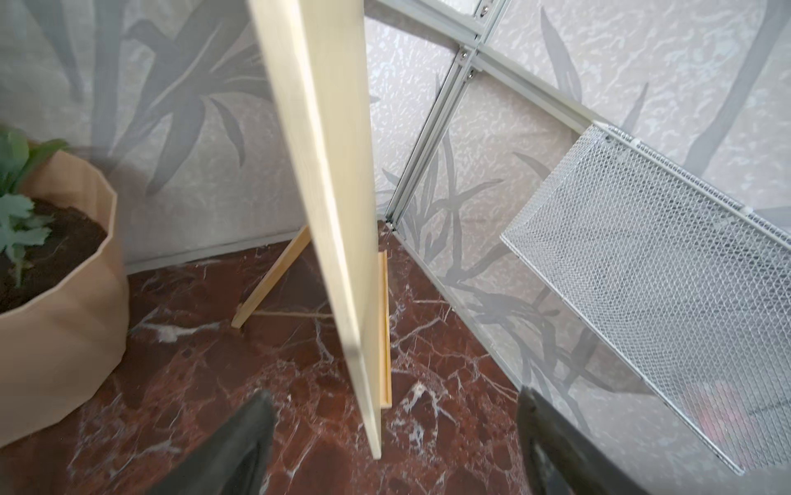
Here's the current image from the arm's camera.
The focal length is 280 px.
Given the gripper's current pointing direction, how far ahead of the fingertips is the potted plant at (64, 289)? Approx. 8.5 centimetres
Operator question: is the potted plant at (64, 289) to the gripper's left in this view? Yes
